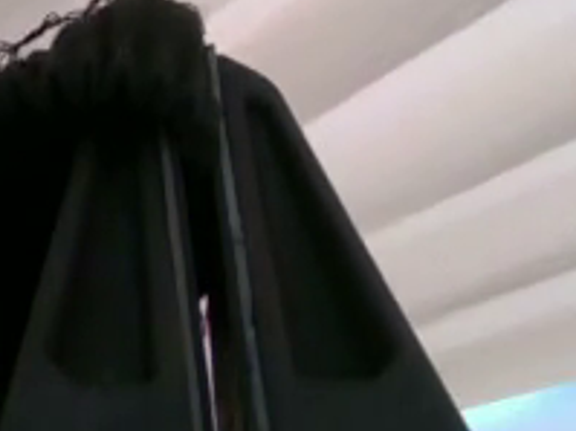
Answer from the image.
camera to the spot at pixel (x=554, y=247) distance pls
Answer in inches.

38.1 inches

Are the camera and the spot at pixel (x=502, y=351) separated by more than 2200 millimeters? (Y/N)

N

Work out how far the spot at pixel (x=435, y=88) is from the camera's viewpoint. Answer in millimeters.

746 millimeters

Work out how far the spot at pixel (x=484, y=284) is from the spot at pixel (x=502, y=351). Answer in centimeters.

17.8 centimeters

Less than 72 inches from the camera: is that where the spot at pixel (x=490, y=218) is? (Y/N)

Y

